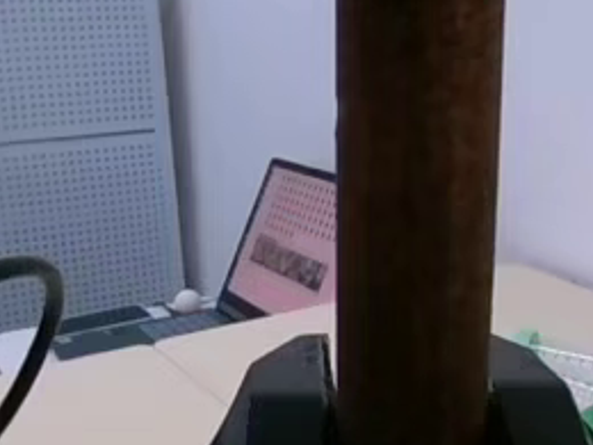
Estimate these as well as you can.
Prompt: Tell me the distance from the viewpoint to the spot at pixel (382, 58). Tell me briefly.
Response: About 0.065 m from the camera.

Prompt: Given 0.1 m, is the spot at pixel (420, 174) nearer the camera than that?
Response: Yes.

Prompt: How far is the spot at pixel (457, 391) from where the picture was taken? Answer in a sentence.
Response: That's 0.067 m.

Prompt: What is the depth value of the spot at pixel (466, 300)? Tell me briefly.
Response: About 0.067 m.

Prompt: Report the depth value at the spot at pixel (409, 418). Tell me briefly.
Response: Estimated at 0.067 m.

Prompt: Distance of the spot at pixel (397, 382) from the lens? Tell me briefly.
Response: Estimated at 0.067 m.

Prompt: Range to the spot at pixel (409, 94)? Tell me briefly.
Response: About 0.064 m from the camera.

